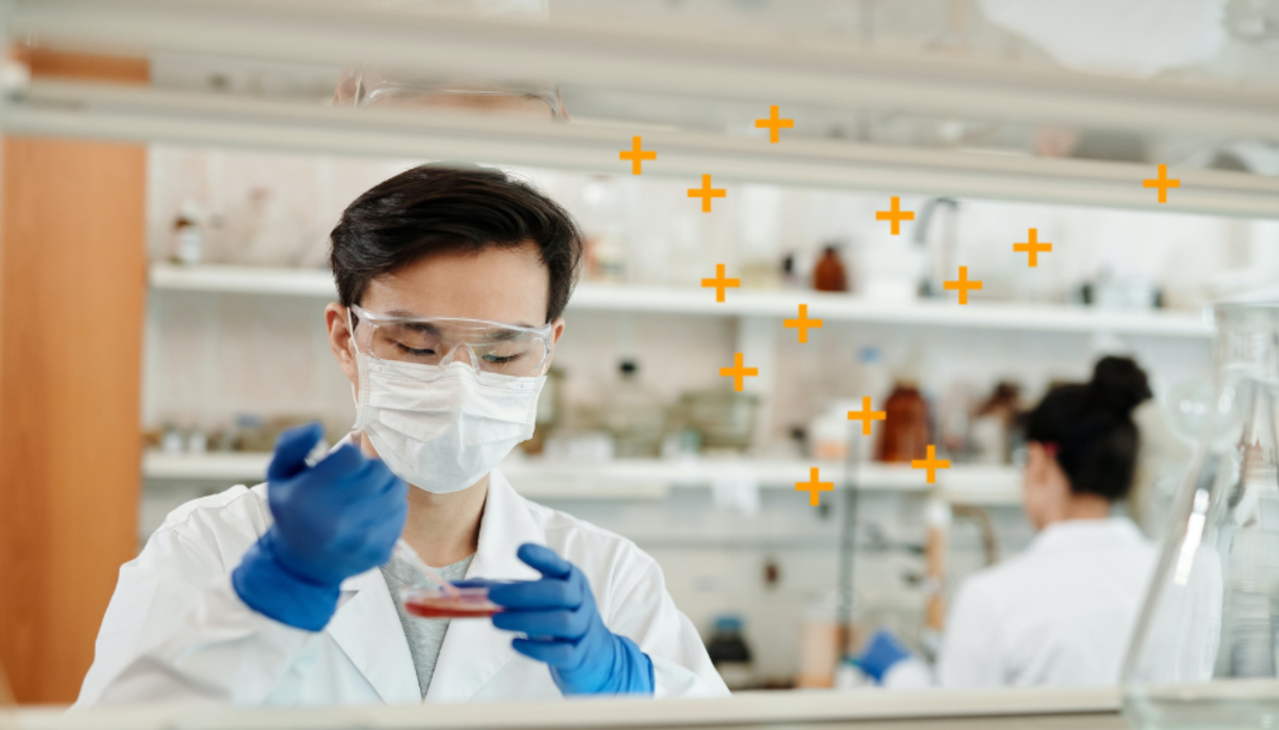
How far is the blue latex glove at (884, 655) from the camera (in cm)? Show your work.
Edge pixels: (897, 639), (865, 674)
Actual size ≈ 12.6 cm
Apparent size = √((897 - 865)² + (674 - 639)²) = 47 px
Focal length ≈ 890 px
Distance = focal length × actual size / apparent size = 890 × 12.6 / 47 = 238.6 cm
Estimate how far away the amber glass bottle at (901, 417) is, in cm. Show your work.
Edge pixels: (912, 385), (900, 461)
Actual size ≈ 24.1 cm
Apparent size = √((912 - 900)² + (461 - 385)²) = 77 px
Distance = focal length × actual size / apparent size = 890 × 24.1 / 77 = 278.6 cm
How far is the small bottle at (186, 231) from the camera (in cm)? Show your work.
Edge pixels: (188, 199), (186, 264)
Actual size ≈ 17.1 cm
Apparent size = √((188 - 186)² + (264 - 199)²) = 65 px
Distance = focal length × actual size / apparent size = 890 × 17.1 / 65 = 234.1 cm
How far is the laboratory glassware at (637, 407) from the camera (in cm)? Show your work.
Edge pixels: (633, 359), (633, 456)
Actual size ≈ 28.6 cm
Apparent size = 456 - 359 = 97 px
Distance = focal length × actual size / apparent size = 890 × 28.6 / 97 = 262.4 cm
